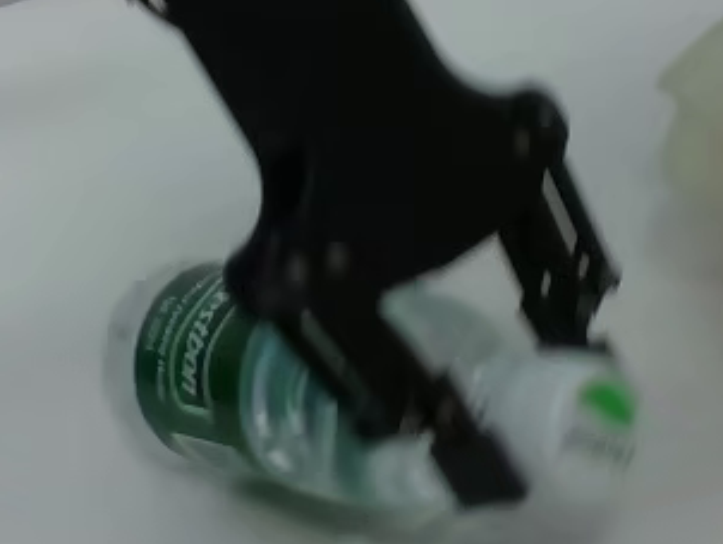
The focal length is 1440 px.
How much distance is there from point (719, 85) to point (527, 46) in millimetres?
196

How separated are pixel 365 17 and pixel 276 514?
177 mm

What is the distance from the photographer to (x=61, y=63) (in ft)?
2.559

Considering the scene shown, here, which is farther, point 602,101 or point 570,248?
point 602,101

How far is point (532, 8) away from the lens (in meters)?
0.728

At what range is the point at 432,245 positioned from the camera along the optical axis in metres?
0.307

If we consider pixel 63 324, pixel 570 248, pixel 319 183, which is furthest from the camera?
pixel 63 324

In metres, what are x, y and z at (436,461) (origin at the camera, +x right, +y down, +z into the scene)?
(0.017, 0.042, 0.325)

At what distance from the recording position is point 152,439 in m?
0.465

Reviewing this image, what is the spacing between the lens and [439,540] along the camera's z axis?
401mm

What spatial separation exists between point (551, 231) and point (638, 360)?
0.389ft

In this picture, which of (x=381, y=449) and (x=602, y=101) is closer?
(x=381, y=449)

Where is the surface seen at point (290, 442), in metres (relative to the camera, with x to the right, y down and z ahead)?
(-0.018, 0.043, 0.364)

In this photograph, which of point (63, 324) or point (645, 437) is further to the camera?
point (63, 324)

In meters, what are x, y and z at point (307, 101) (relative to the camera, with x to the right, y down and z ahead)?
(-0.011, -0.035, 0.298)

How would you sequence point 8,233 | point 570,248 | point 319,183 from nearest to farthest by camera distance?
point 319,183
point 570,248
point 8,233

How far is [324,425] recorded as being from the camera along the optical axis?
35.5 cm

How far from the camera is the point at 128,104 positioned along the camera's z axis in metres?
0.716

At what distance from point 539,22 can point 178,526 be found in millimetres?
373

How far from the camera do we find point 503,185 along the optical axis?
1.027ft

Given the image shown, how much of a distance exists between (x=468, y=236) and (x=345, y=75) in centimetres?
4.4

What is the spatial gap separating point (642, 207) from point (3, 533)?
10.04 inches

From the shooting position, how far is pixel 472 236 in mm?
311
